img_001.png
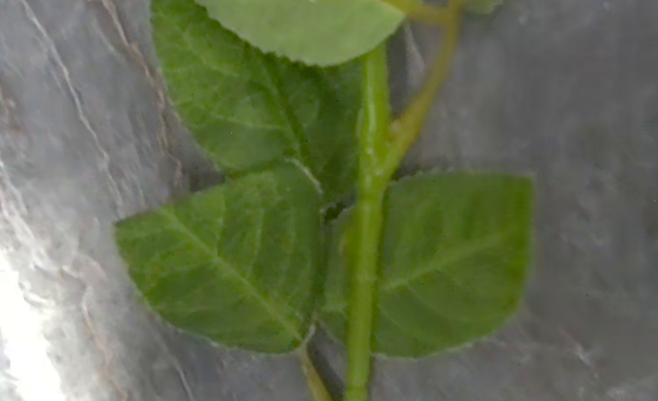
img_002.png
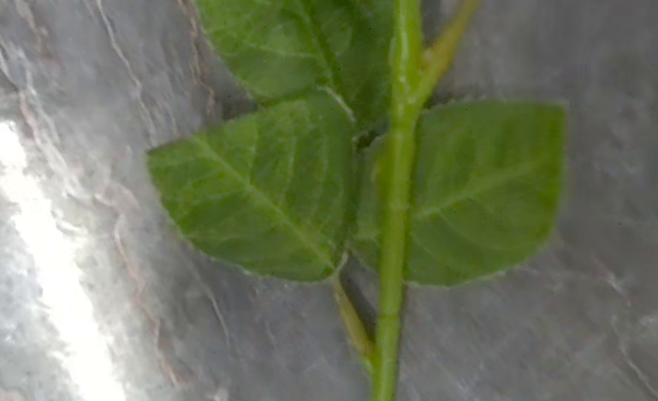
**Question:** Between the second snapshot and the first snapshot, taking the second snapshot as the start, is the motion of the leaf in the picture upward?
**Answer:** no

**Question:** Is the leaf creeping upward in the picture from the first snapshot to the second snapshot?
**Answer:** yes

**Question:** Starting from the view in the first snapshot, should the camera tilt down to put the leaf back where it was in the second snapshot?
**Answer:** yes

